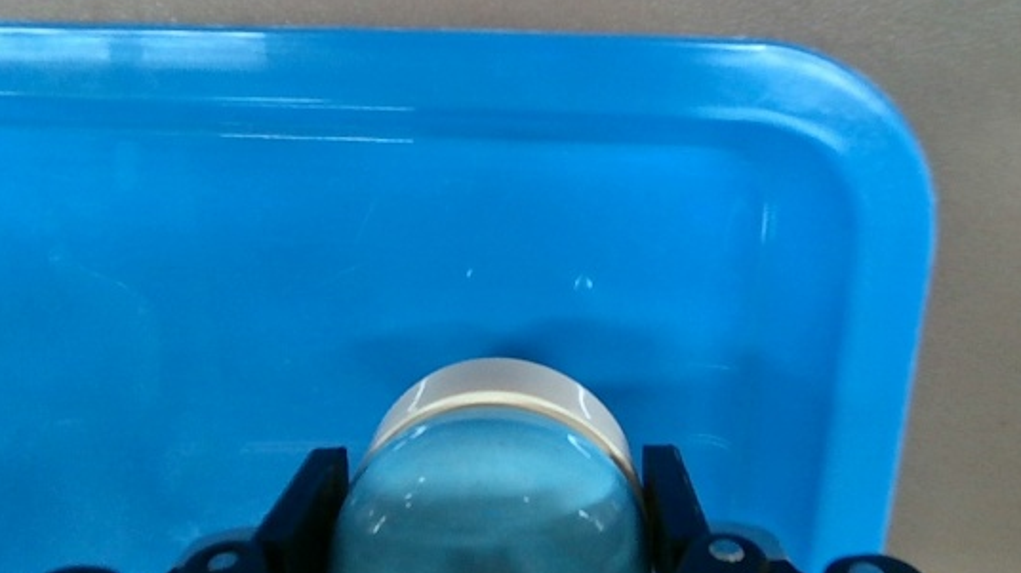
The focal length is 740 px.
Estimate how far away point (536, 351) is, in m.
0.175
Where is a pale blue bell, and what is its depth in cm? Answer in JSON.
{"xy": [492, 511], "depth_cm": 12.2}
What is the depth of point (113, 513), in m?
0.193
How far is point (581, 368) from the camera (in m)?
0.176
